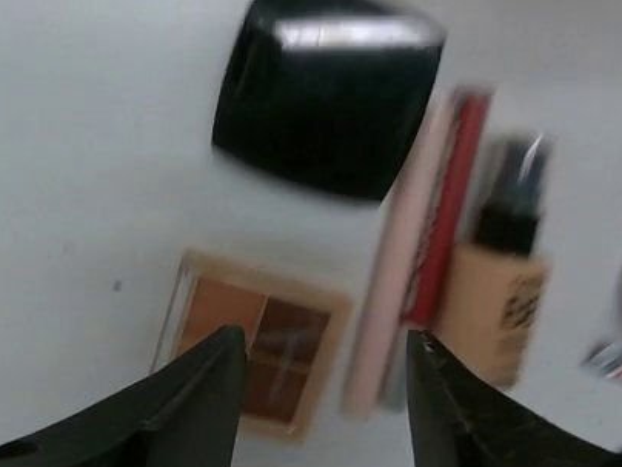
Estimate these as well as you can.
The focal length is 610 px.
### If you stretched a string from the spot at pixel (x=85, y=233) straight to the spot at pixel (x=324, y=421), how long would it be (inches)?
4.8

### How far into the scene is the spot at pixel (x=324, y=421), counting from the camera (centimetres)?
25.5

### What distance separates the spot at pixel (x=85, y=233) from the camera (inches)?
8.9

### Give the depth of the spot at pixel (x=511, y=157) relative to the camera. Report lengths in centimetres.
22.0

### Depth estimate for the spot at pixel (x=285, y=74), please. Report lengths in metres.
0.200

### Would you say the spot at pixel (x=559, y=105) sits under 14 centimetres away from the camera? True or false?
False

